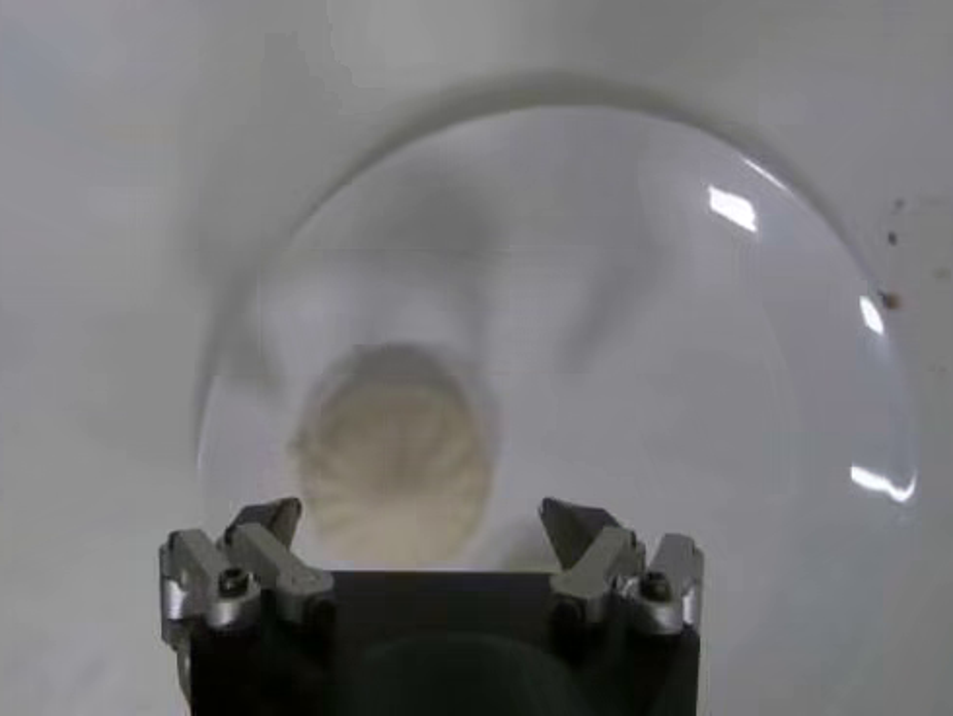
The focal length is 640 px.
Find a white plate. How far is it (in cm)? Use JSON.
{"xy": [568, 244], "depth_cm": 27.3}
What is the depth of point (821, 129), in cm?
29.3
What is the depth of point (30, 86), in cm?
26.8
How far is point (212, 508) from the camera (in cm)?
26.3
